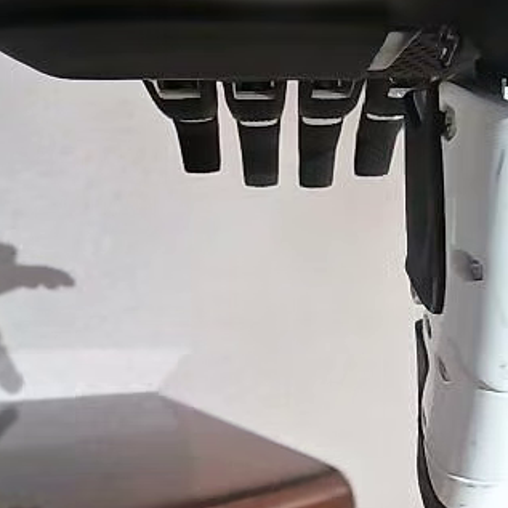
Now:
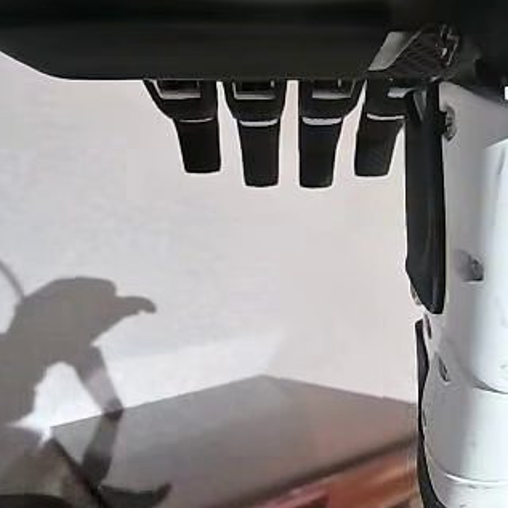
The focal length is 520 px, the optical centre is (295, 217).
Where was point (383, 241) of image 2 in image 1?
[304, 281]
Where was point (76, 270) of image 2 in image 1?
out of view
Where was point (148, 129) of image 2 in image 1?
[97, 119]
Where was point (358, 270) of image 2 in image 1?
[273, 304]
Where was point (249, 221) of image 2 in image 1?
[177, 235]
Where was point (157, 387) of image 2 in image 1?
[41, 384]
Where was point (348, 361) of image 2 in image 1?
[243, 393]
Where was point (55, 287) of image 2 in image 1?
out of view
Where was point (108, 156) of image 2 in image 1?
[48, 136]
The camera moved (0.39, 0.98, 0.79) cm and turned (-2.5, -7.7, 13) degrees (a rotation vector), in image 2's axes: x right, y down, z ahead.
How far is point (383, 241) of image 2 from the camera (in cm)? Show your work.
Match in image 1: (304, 281)
Lens distortion: small
Corrected for the turn = (304, 281) rotated by (2.5, 7.7, -13) degrees = (386, 247)
Parallax in y = 247 − 241 = 6 px, too small to triangulate
Estimated depth ≈ 73.0 cm
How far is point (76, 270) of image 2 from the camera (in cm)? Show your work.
Match in image 1: out of view, so can't triangulate
Estimated depth ≈ 54.1 cm
